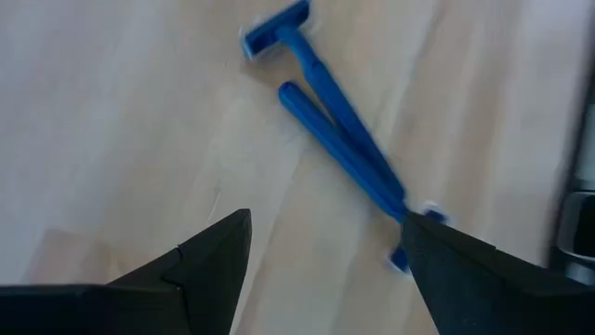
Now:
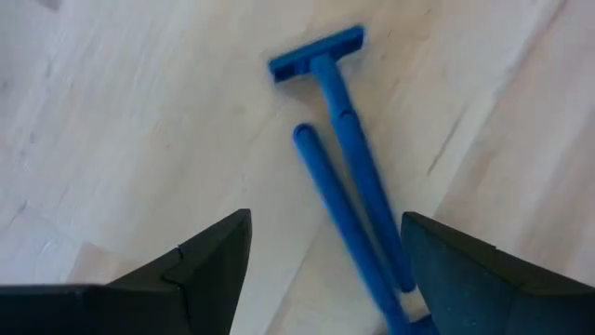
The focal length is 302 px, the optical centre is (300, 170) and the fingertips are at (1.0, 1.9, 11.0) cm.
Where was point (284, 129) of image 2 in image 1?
[252, 103]
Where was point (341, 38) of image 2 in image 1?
[296, 9]
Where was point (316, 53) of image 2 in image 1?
[280, 23]
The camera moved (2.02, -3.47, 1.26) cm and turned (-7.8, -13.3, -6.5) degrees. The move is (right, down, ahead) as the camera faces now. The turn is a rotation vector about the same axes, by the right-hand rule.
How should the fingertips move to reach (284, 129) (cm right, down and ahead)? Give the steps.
Match in image 1: (252, 103)
Lens distortion: small
Without the rotation = (252, 103) rotated by (7.8, 13.3, 6.5) degrees = (333, 58)
Parallax in y = 58 - 129 = -71 px
Pixels from centre = 58 - 170 = -112 px
Depth = (focal length * move down - pixels from centre * move ahead) / parallax = (302 * (-3.47) - (-112) * 1.26) / (-71) = (-1047.94 - (-141.12)) / (-71) = -906.82 / (-71) = 12.8 cm
Right of the camera = (x - centre x) * depth / focal length = (284 - 300) * 12.8 / 302 = -0.7 cm
Down from the camera = (y - centre y) * depth / focal length = (129 - 170) * 12.8 / 302 = -1.7 cm
From the fingertips = (right, down, depth) - fingertips = (-0.7, -1.7, 12.8) - (1.0, 1.9, 11.0) = (-1.7, -3.6, 1.8) cm
Is that point where the fingertips would close? no
